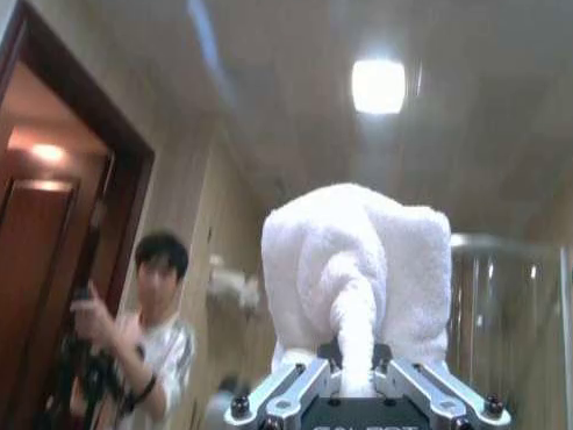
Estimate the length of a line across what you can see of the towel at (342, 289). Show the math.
Actual span ≈ 10.8 cm
Opposite edges: (265, 289), (450, 289)
Apparent span = 450 - 265 = 185 px
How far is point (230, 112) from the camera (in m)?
1.958
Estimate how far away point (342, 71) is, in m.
1.665
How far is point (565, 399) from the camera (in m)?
1.728
